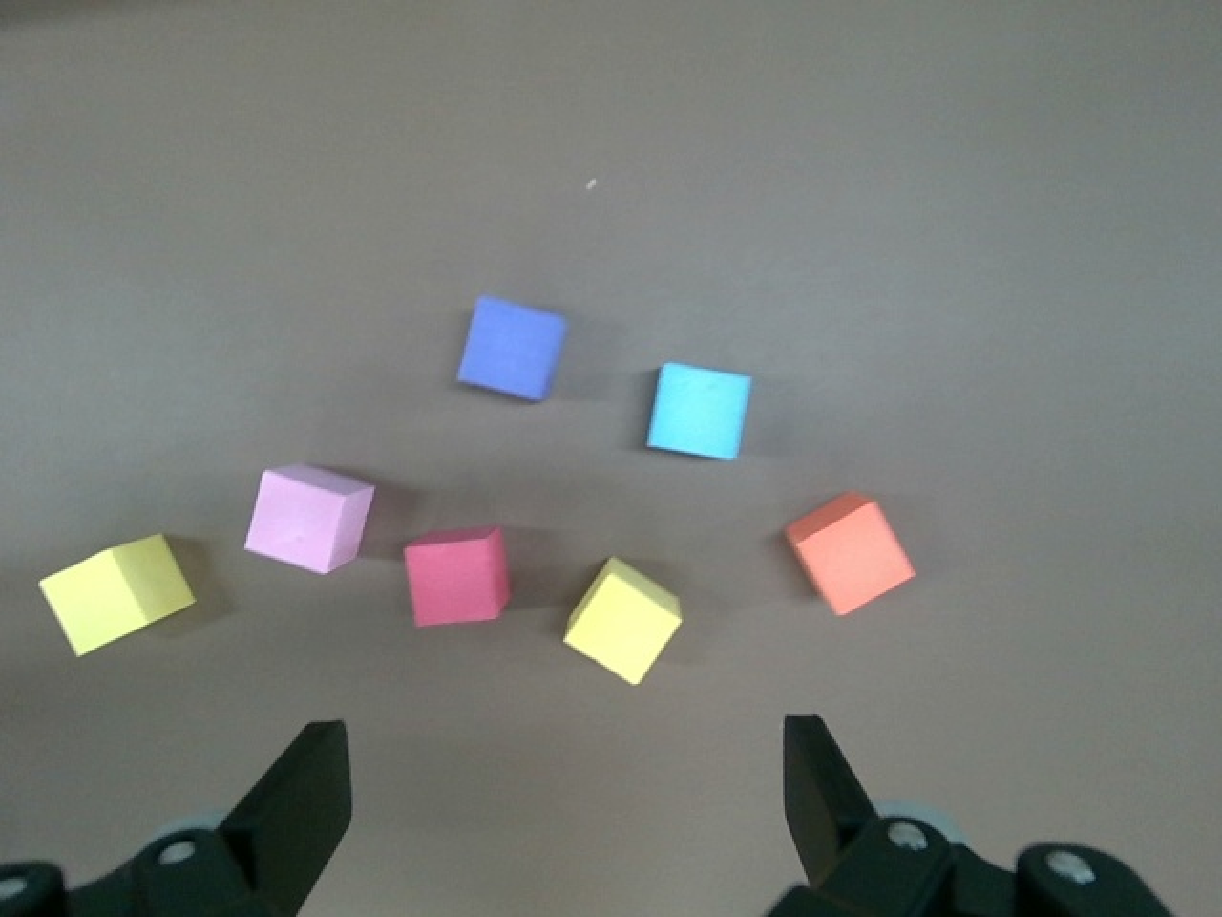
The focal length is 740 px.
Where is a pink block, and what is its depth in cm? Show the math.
Position in the image: (312, 511)
Edges: (256, 504), (362, 531)
Size in pixels = sqrt((362 - 256)**2 + (531 - 504)**2) = 109 px
Actual size ~ 7.7 cm
Depth = focal length * actual size / size in pixels = 740 * 7.7 / 109 = 52.3 cm
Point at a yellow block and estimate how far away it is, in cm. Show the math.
Position in the image: (128, 587)
Edges: (99, 553), (134, 629)
Size in pixels = sqrt((134 - 99)**2 + (629 - 553)**2) = 84 px
Actual size ~ 6.1 cm
Depth = focal length * actual size / size in pixels = 740 * 6.1 / 84 = 53.7 cm
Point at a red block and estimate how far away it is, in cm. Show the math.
Position in the image: (846, 545)
Edges: (824, 506), (875, 596)
Size in pixels = sqrt((875 - 824)**2 + (596 - 506)**2) = 103 px
Actual size ~ 7.4 cm
Depth = focal length * actual size / size in pixels = 740 * 7.4 / 103 = 53.2 cm
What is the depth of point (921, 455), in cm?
57.5
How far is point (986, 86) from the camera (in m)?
0.548
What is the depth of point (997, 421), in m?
0.571
